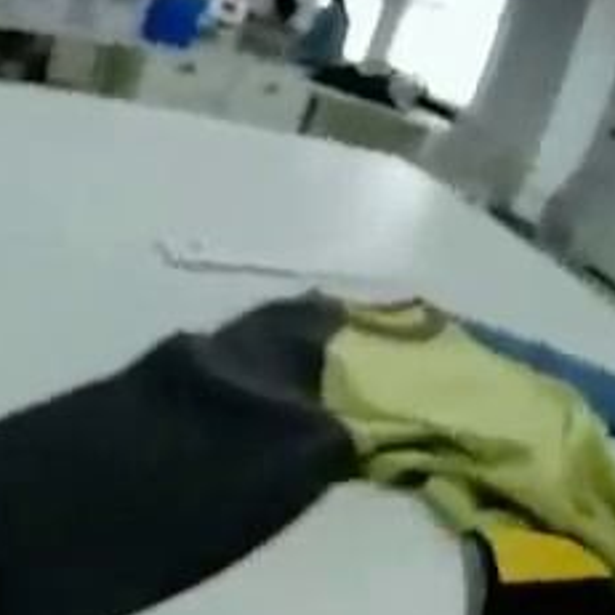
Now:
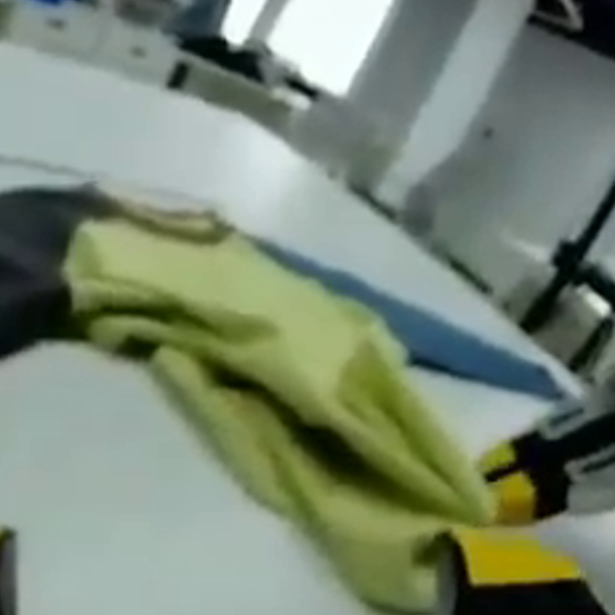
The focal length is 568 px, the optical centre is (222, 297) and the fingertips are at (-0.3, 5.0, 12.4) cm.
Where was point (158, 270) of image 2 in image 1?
[409, 391]
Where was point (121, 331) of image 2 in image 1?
[395, 466]
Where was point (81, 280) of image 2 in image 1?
[356, 422]
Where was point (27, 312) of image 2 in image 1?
[321, 468]
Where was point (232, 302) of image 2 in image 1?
[484, 421]
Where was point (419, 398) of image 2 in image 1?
out of view
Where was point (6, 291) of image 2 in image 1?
[301, 450]
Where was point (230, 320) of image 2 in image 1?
[489, 445]
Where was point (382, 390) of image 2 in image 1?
[603, 481]
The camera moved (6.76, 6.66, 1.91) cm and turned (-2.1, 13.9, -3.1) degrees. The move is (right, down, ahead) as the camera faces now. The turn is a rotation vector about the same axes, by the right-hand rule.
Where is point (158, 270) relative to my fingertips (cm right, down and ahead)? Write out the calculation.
Same point in image 1: (409, 391)
Lens distortion: small
Corrected for the turn = (409, 391) rotated by (2.1, -13.9, 3.1) degrees = (260, 372)
Parallax in x = 260 - 158 = 102 px
Pixels from centre = 260 - 222 = 38 px
Depth = (focal length × move right - pixels from centre × move ahead) / parallax = (568 × 6.76 - 38 × 1.91) / 102 = (3839.68 - 72.58) / 102 = 3767.1 / 102 = 36.9 cm
Right of the camera = (x - centre x) × depth / focal length = (158 - 222) × 36.9 / 568 = -4.2 cm
Down from the camera = (y - centre y) × depth / focal length = (270 - 297) × 36.9 / 568 = -1.8 cm
Offset = (right, down, depth) - fingertips = (-4.2, -1.8, 36.9) - (-0.3, 5.0, 12.4) = (-3.9, -6.8, 24.5) cm
Between the fingers? no
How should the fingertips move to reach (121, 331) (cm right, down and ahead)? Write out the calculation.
Same point in image 1: (395, 466)
Lens distortion: too large to triangulate
Estimated depth ≈ 28.1 cm
Right of the camera = (x - centre x) × depth / focal length = (121 - 222) × 28.1 / 568 = -5.0 cm
Down from the camera = (y - centre y) × depth / focal length = (331 - 297) × 28.1 / 568 = 1.7 cm
Offset = (right, down, depth) - fingertips = (-5.0, 1.7, 28.1) - (-0.3, 5.0, 12.4) = (-4.7, -3.3, 15.7) cm
Between the fingers? no
